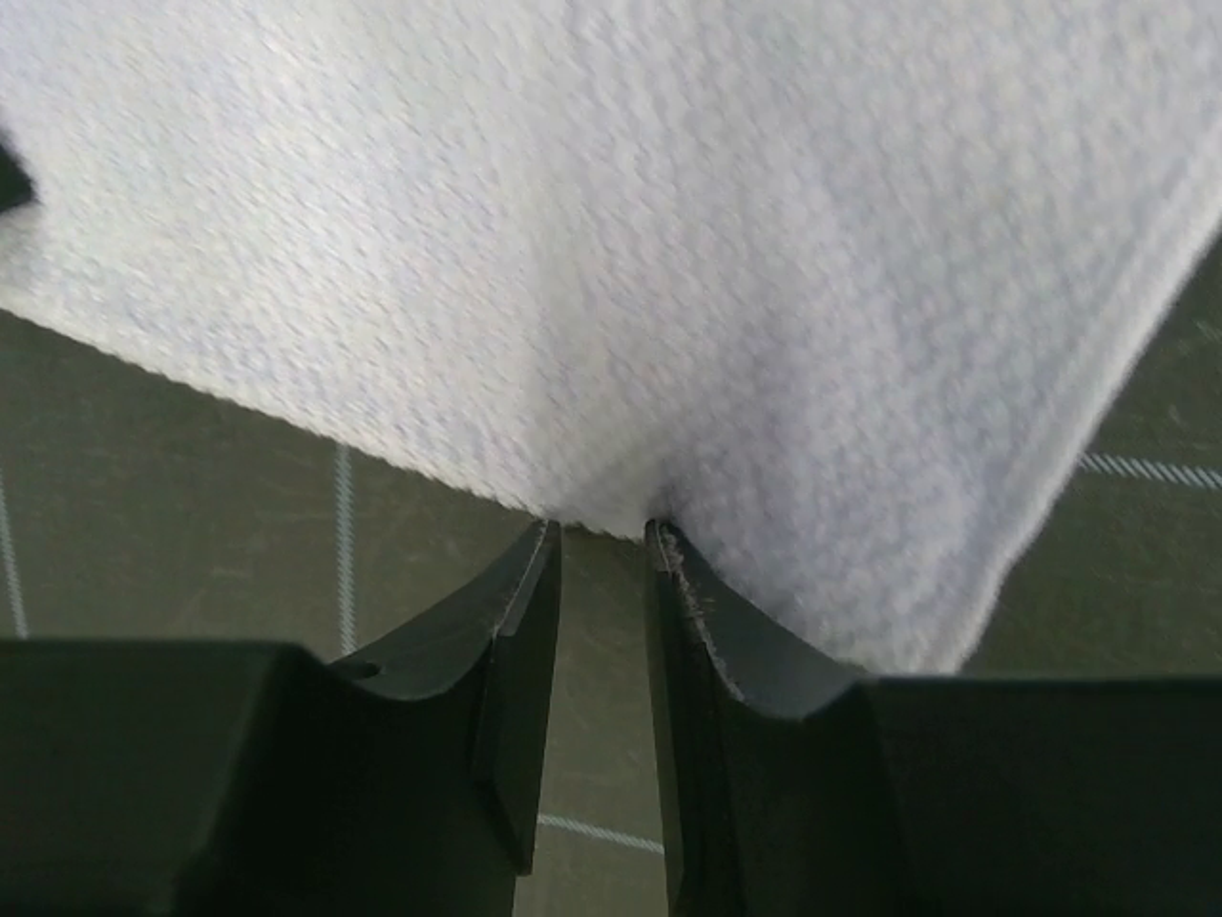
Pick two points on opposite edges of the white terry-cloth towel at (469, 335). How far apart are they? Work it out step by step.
Physical span ≈ 21.0 cm
Edge pixels: (69, 335), (1150, 335)
Span in the image = 1150 − 69 = 1081 px
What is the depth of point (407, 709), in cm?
4.3
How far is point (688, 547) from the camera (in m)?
0.131
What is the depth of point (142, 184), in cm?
14.9
